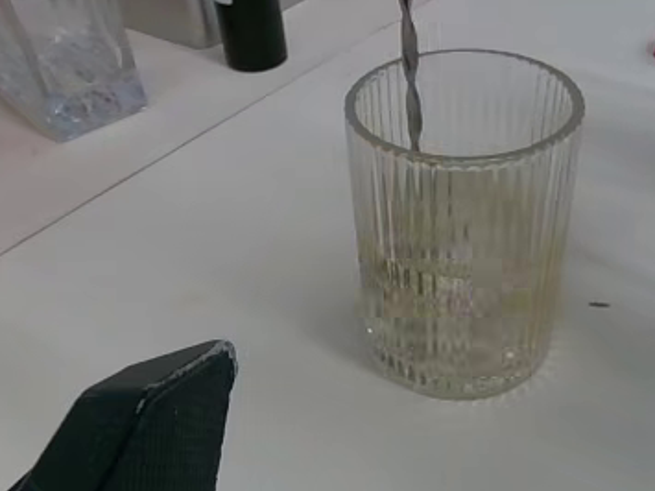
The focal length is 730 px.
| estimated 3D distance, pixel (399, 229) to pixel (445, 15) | 12.8 inches. |
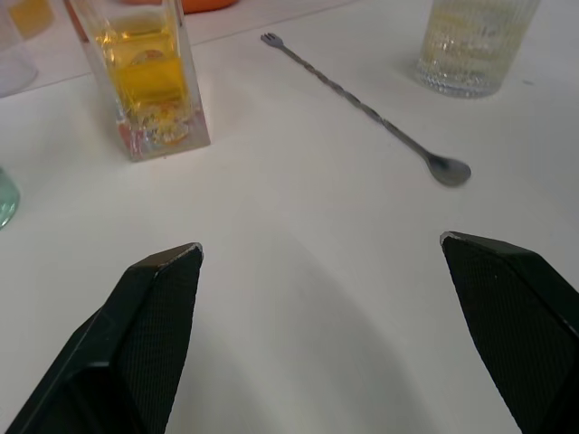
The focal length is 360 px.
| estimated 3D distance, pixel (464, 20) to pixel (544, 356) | 9.9 inches. |
